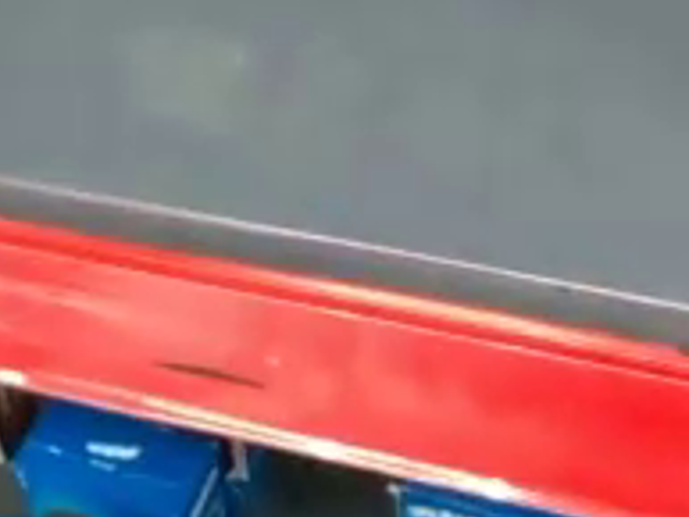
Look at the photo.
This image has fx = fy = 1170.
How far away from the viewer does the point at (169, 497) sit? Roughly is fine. 558 millimeters
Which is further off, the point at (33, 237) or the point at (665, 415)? the point at (33, 237)
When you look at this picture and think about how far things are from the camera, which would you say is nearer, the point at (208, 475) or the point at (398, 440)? the point at (398, 440)
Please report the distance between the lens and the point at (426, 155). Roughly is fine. 281 millimeters
